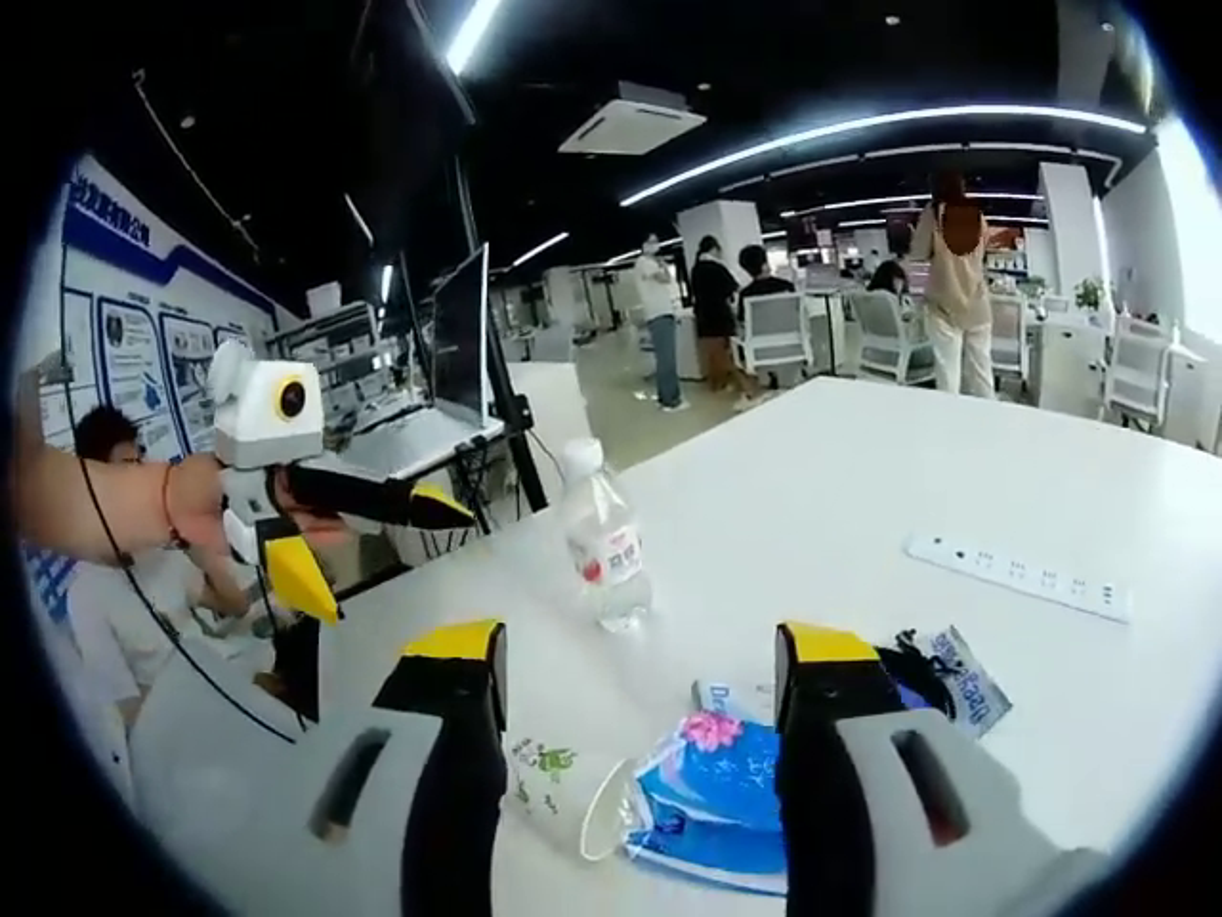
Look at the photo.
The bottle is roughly 55mm across.
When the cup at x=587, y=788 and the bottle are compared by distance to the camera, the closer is the cup.
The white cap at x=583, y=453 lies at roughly 287mm from the camera.
